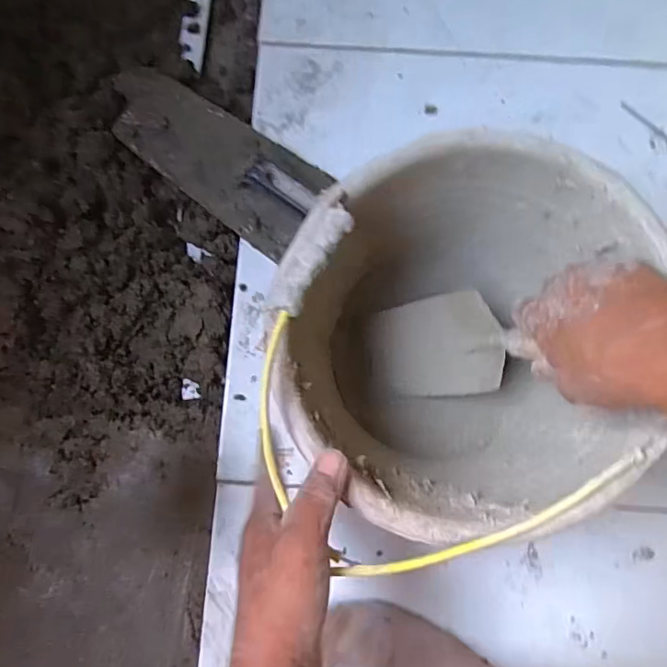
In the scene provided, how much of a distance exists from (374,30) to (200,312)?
400 mm

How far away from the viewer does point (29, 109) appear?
523 mm

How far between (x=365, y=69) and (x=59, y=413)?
51.0 cm

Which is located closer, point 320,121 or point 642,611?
point 642,611

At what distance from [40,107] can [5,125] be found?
0.04 metres

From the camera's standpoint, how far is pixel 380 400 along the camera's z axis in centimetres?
50.4

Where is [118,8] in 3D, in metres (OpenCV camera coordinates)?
(-0.265, -0.400, 0.628)

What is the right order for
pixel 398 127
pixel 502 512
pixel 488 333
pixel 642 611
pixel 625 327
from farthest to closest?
pixel 398 127, pixel 642 611, pixel 488 333, pixel 502 512, pixel 625 327

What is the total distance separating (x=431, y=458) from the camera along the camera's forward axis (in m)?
0.49

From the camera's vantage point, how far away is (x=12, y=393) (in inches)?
20.61

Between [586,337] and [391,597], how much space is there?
31.9 cm

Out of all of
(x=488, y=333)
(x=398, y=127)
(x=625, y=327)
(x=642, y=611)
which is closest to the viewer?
(x=625, y=327)

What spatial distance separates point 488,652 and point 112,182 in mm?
586

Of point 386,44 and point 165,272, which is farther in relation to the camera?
point 386,44

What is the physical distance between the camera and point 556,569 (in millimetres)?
503

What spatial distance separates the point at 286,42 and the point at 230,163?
181 millimetres

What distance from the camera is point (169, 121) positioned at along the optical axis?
0.56 meters

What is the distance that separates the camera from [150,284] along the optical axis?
21.80 inches

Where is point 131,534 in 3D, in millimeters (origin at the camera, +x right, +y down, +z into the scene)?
(-194, 192, 509)

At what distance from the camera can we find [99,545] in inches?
19.85

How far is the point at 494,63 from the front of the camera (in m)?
0.62

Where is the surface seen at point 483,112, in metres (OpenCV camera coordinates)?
(0.173, -0.255, 0.605)

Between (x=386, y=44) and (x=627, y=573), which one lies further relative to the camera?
(x=386, y=44)
